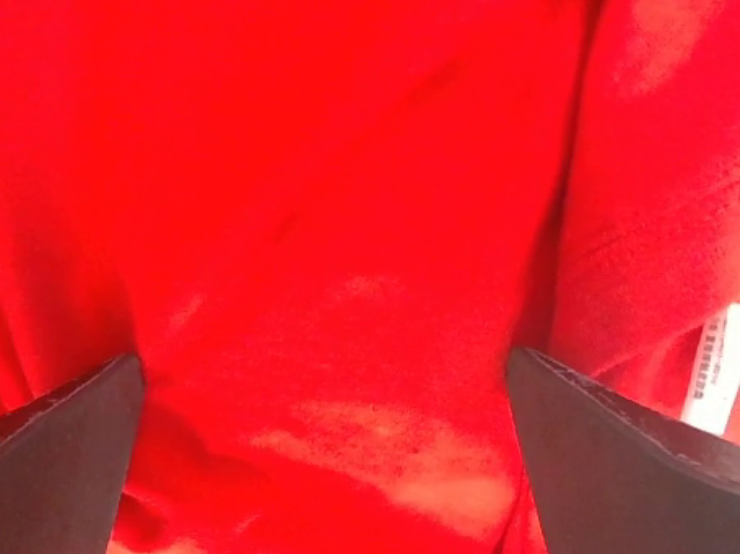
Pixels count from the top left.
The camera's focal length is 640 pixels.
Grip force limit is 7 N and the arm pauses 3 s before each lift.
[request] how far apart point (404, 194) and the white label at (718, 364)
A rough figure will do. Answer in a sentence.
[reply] It's about 3 in.
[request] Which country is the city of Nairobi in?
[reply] Kenya
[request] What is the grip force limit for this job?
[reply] 7 N
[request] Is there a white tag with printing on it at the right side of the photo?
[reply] Yes, a white printed tag is visible at the right.
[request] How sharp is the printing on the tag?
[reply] Blurry and hard to read
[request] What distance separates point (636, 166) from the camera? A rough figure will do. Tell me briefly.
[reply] Estimated at 5 in.
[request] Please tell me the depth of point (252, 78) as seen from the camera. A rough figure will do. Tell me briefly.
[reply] Depth: 5 in.
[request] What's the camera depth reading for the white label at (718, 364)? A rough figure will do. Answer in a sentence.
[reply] The camera is 5 in from the white label at (718, 364).
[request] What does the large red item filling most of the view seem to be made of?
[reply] Soft fabric
